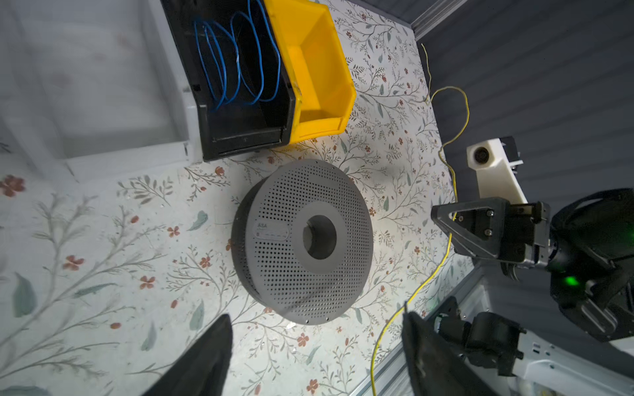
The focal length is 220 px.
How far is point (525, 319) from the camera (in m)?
0.646
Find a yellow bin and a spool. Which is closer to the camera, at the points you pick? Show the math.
Yellow bin: pixel (302, 25), depth ≈ 36.1 cm
Spool: pixel (302, 224), depth ≈ 28.1 cm
Comparison: 28.1 < 36.1
Answer: spool
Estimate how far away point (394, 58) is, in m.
0.593
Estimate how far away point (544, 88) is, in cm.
53.3
